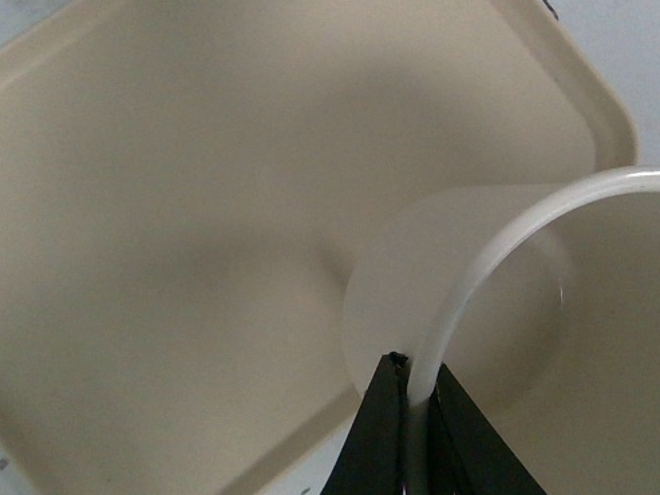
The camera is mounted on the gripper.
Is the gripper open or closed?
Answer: Closed on the cup's rim
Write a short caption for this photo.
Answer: Gripper holding a white cup over a beige tray
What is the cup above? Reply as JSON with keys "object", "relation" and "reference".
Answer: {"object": "cup", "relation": "above", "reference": "beige tray"}
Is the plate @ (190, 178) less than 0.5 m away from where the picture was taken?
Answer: yes
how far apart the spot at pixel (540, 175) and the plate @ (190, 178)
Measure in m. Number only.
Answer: 0.156
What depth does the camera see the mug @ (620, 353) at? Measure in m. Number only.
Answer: 0.149
